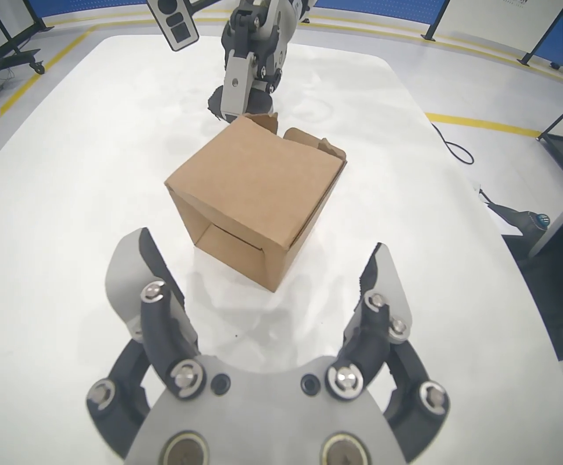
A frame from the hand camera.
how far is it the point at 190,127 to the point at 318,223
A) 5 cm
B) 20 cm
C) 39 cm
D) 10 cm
B
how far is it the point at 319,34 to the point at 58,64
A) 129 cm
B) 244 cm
B
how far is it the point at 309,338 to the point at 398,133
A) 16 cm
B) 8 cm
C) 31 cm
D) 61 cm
C
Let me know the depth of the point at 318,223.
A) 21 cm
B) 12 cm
A
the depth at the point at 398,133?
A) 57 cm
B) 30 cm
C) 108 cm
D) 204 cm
B
